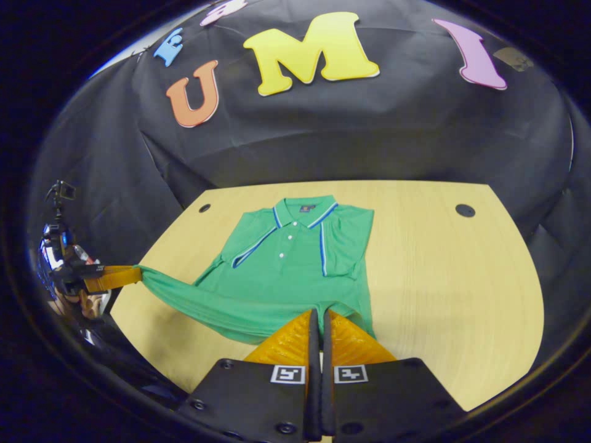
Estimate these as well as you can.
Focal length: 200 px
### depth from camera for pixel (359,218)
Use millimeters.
446 millimeters

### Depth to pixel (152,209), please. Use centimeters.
73.2 centimeters

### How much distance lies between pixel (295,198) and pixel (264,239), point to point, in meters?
0.180 meters

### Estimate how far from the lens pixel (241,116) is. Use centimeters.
53.8 centimeters

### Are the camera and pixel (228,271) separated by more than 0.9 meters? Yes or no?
no

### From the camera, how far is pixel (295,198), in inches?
22.7 inches

